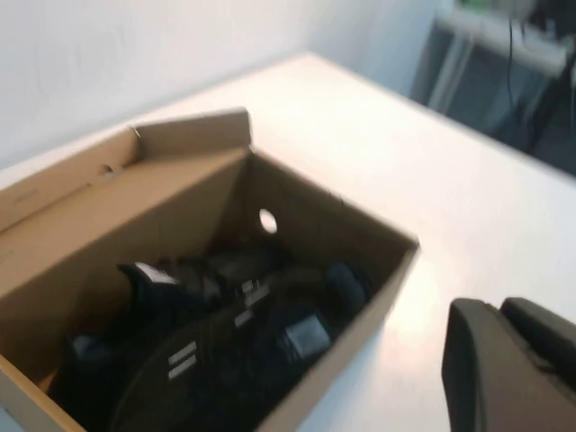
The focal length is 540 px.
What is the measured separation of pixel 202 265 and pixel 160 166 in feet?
0.522

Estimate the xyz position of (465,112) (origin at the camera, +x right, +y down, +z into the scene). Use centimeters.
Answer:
(52.6, -33.6, 159.8)

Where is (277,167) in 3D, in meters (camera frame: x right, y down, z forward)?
(-0.008, -0.064, 0.572)

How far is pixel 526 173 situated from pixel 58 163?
0.683m

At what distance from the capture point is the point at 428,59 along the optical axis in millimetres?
1423

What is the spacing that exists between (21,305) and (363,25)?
93.5cm

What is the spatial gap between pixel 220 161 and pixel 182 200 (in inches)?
3.03

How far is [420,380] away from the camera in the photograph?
548mm

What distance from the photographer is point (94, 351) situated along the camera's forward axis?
41.8 centimetres

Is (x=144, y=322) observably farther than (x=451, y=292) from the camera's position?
No

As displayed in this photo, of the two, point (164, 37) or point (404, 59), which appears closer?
point (164, 37)

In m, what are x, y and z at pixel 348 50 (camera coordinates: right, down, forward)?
(0.134, -0.372, 1.149)

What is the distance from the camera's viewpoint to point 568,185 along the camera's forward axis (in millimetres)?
857

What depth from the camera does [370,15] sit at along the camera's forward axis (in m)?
1.135

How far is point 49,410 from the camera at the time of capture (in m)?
0.342

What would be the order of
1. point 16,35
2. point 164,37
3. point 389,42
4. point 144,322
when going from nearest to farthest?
point 144,322
point 16,35
point 164,37
point 389,42

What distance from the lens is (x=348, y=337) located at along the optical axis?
454 millimetres

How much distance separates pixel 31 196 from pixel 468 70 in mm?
1165

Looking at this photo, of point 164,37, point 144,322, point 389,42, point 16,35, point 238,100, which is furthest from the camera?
point 389,42

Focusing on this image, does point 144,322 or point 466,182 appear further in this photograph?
point 466,182

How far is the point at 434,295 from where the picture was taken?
63.8 centimetres

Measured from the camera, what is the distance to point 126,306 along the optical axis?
0.525 meters

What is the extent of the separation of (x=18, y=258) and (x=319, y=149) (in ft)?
1.603
